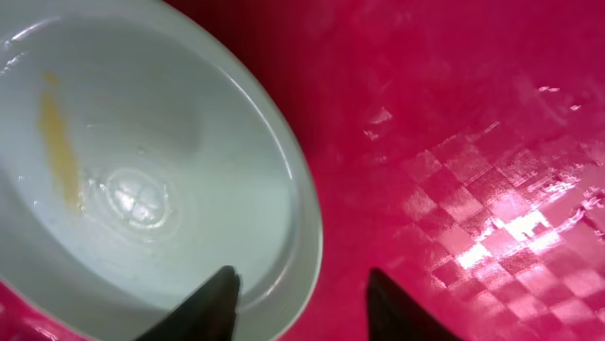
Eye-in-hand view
depth offset pixel <336, 301> relative to pixel <327, 82> (inches) = 1.7
depth offset pixel <47, 271> relative to pixel <432, 201> (inches) = 2.0
depth offset pixel <360, 280> relative to pixel <86, 23> (inches) = 1.4
pixel <322, 319> range from camera (inches) = 6.5
direct distance pixel <86, 23>–pixel <327, 82> (inches) = 3.7
